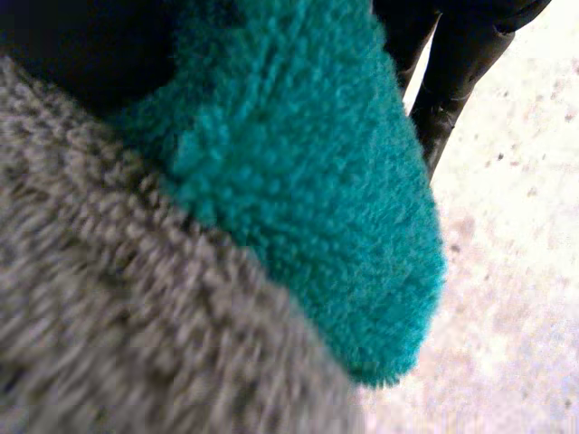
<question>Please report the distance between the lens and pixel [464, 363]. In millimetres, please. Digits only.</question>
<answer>450</answer>
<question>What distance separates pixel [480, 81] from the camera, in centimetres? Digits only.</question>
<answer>50.4</answer>
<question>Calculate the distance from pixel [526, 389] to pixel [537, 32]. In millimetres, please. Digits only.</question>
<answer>488</answer>
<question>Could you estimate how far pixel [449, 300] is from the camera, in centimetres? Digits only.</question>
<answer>46.3</answer>
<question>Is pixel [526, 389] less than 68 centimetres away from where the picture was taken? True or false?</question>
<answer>True</answer>
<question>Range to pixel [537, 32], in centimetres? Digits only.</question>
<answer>50.6</answer>
